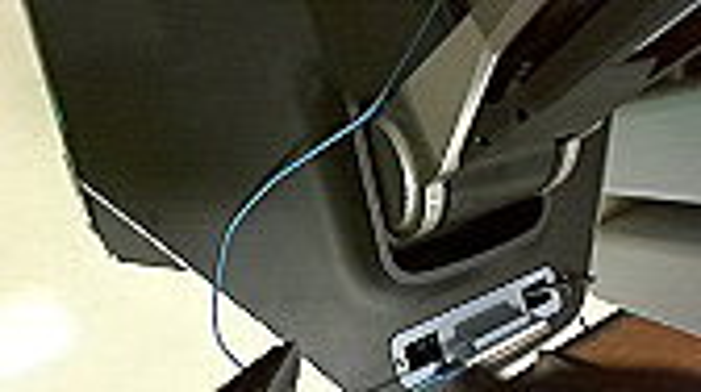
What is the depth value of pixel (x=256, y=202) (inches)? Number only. 13.0
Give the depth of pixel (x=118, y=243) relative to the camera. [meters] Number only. 0.329
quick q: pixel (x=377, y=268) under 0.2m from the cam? no
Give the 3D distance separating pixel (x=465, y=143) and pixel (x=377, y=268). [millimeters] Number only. 146
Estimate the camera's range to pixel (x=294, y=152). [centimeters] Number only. 34.4
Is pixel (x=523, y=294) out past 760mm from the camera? no
